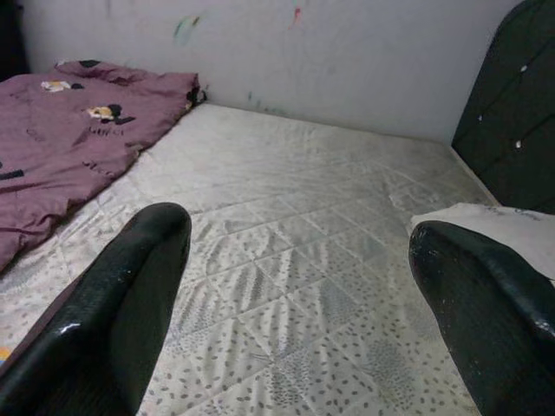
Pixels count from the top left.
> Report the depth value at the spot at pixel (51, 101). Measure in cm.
around 120.2 centimeters
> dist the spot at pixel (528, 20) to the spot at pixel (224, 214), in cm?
around 106.5 centimeters
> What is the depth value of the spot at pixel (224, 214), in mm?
around 801 millimeters
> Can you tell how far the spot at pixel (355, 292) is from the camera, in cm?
around 64.2 centimeters
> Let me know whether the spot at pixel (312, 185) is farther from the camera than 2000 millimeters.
no
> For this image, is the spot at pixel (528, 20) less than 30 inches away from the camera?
no
